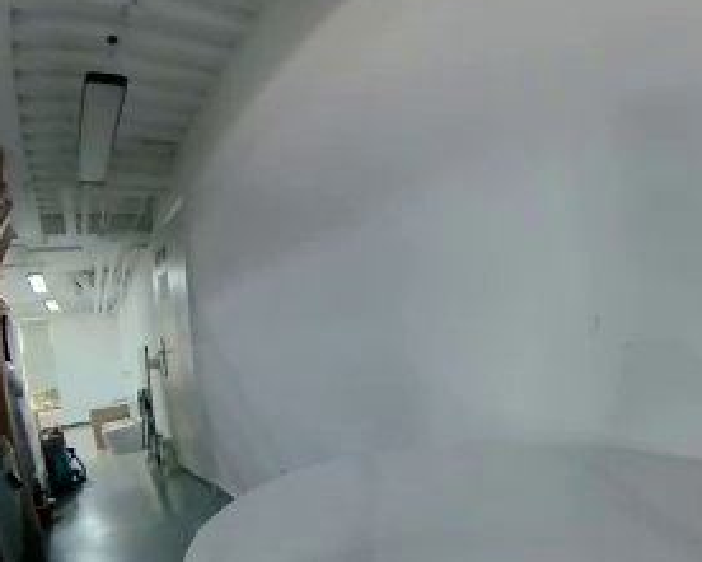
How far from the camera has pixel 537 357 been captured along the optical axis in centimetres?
53.0

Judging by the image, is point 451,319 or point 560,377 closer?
point 560,377

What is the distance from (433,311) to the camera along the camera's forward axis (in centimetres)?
68.6

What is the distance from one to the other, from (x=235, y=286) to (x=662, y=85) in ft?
4.019

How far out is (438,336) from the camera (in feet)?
2.216

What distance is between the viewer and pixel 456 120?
25.87 inches

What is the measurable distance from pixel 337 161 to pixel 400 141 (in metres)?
0.193

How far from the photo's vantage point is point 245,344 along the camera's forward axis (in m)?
1.264

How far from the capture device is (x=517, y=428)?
54.7 centimetres

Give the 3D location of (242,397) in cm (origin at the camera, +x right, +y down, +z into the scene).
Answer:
(-38.7, 39.0, 130.0)

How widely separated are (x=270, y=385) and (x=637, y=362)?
98.2 cm

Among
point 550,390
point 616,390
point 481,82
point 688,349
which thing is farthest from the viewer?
point 481,82

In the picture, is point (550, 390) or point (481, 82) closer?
point (550, 390)

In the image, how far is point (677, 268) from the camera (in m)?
0.389

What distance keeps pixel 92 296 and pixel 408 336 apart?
2.972 meters

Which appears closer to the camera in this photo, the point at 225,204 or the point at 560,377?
the point at 560,377

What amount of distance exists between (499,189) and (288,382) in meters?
0.754

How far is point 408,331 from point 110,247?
2.470 m

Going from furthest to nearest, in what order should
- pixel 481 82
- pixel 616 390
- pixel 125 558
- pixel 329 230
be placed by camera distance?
pixel 125 558, pixel 329 230, pixel 481 82, pixel 616 390

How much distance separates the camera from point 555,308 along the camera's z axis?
51.4 cm

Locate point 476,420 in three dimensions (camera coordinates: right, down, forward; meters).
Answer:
(0.216, 0.233, 0.605)

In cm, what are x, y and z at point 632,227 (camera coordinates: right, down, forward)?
(35.3, -9.1, 43.7)

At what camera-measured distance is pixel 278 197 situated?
1.109 meters
